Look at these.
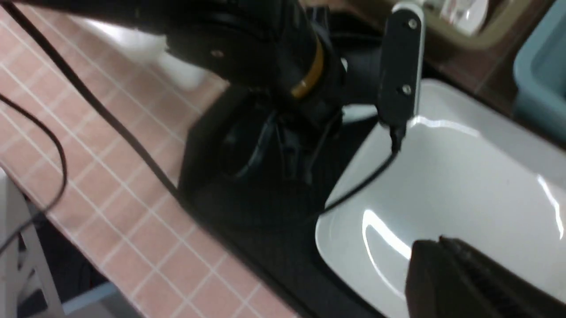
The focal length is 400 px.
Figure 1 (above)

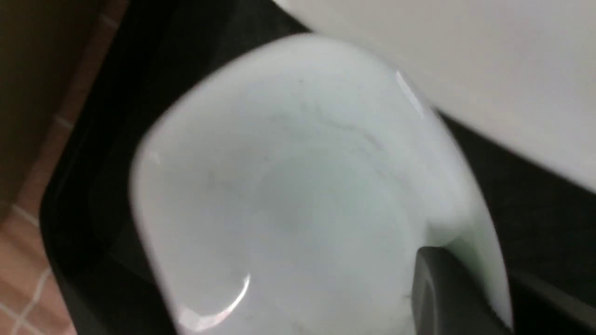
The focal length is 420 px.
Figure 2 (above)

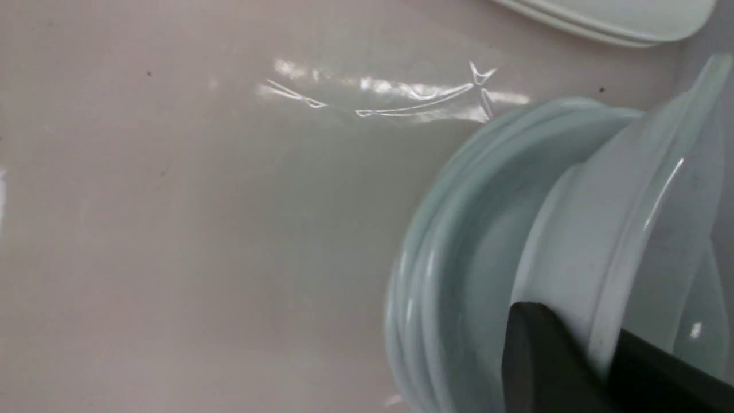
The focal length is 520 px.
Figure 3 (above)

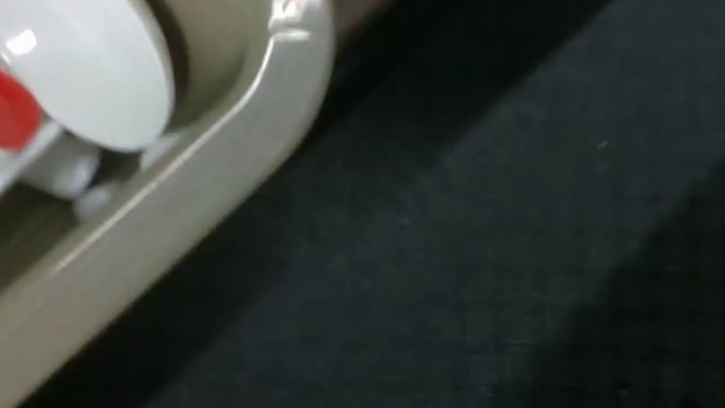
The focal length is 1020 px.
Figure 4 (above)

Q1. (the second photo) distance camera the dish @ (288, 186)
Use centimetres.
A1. The range from the camera to the dish @ (288, 186) is 15.8 cm.

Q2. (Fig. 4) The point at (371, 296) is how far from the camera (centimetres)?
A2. In camera coordinates, the point at (371, 296) has a depth of 25.1 cm.

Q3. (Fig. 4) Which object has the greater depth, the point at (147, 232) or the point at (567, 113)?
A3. Comparing how far the point at (147, 232) and the point at (567, 113) are from the camera, the farther is the point at (567, 113).

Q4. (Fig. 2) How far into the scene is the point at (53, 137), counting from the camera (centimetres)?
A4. The z-distance from the camera to the point at (53, 137) is 17.3 cm.

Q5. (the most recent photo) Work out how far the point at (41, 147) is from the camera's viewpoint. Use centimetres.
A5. The point at (41, 147) is at a depth of 21.1 cm.

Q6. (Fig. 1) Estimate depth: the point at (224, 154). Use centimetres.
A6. Along the camera's viewing axis, the point at (224, 154) is 46.4 cm out.

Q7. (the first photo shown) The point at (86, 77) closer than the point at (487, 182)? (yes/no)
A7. No.

